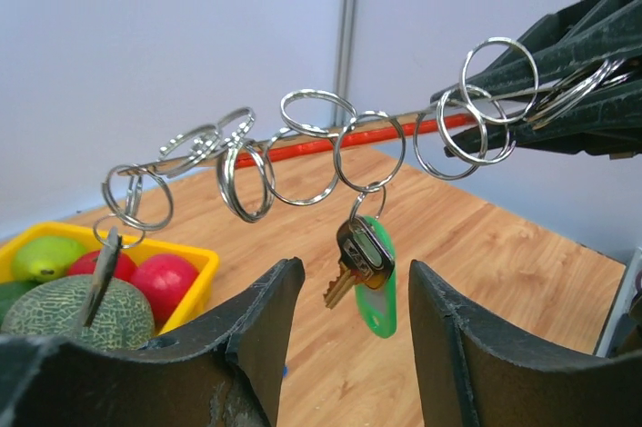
Suppose the yellow fruit tray seen at [200, 259] moved straight down the image without any sideways drift. Would it end up in the left half of the frame?
a. yes b. no
Answer: a
Say someone nudges the yellow fruit tray seen at [200, 259] straight away from the middle of the picture. Would it slide right or left?
a. left b. right
Answer: a
